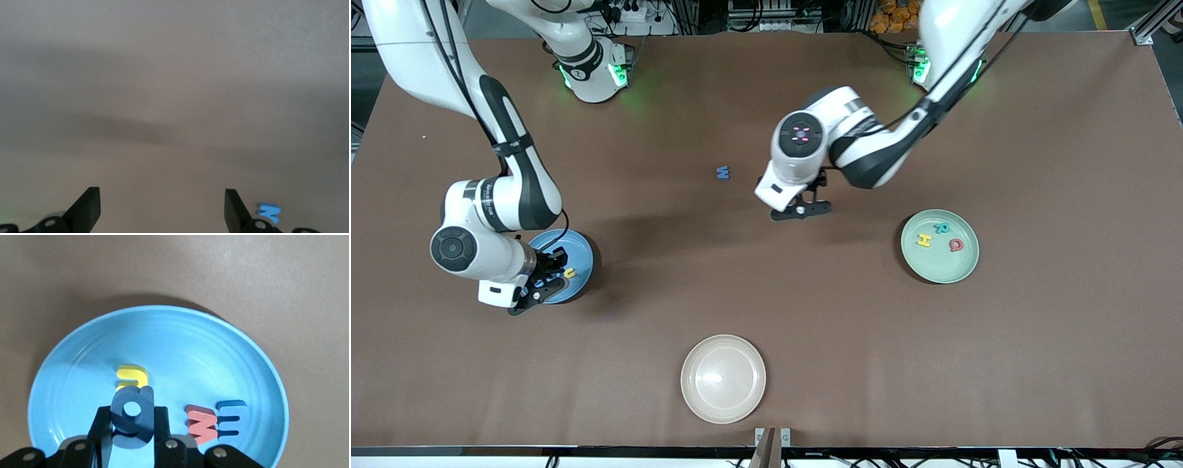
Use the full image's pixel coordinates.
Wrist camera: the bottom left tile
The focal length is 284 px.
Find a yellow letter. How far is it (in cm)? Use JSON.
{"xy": [133, 375], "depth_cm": 21.7}
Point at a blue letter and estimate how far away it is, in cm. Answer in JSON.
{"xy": [230, 418], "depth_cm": 23.1}
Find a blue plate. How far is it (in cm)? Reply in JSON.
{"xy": [77, 361], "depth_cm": 21.6}
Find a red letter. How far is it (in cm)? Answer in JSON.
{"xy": [201, 423], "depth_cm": 22.8}
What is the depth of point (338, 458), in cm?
24.7
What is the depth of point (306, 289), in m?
0.206
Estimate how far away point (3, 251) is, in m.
0.203
